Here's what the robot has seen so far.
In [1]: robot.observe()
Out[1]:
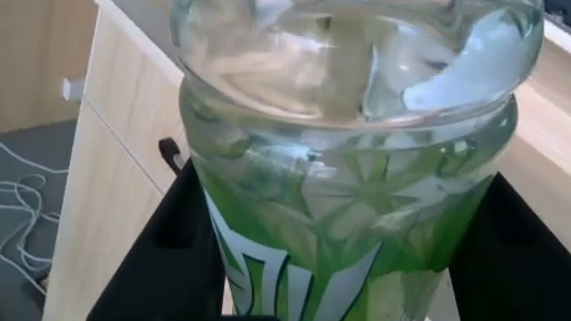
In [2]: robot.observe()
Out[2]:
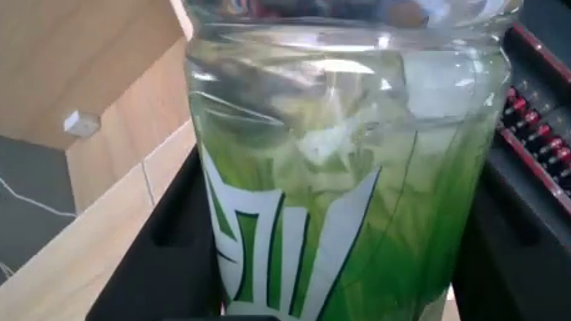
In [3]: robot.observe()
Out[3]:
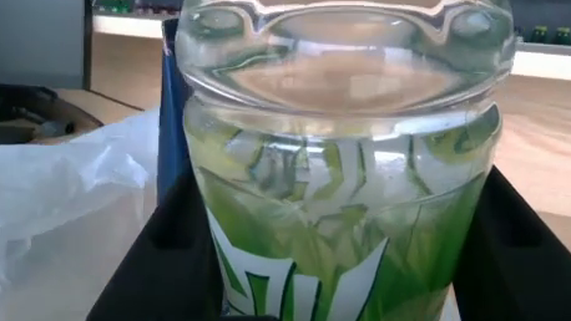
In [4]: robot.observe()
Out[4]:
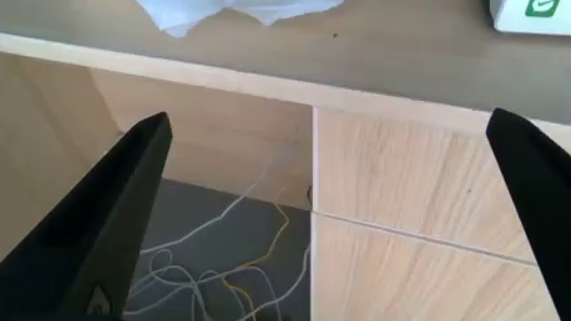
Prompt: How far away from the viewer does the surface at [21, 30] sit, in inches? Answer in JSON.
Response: {"value_in": 13.1}

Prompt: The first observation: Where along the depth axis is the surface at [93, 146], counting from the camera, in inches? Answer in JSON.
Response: {"value_in": 20.3}

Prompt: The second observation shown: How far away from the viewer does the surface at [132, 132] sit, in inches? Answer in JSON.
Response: {"value_in": 52.3}

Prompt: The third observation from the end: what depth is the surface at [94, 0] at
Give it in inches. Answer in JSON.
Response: {"value_in": 43.9}

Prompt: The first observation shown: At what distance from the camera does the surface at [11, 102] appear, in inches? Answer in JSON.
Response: {"value_in": 52.3}

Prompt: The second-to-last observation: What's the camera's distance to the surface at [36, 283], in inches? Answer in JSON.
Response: {"value_in": 7.9}

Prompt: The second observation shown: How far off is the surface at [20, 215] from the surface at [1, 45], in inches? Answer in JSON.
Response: {"value_in": 19.8}

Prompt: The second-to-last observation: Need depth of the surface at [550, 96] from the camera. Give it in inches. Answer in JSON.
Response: {"value_in": 15.8}

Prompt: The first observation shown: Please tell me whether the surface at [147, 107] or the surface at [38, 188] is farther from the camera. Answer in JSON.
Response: {"value": "surface at [38, 188]"}

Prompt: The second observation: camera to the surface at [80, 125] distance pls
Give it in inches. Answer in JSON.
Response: {"value_in": 55.0}

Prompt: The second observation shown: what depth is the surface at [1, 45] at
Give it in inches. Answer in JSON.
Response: {"value_in": 44.3}

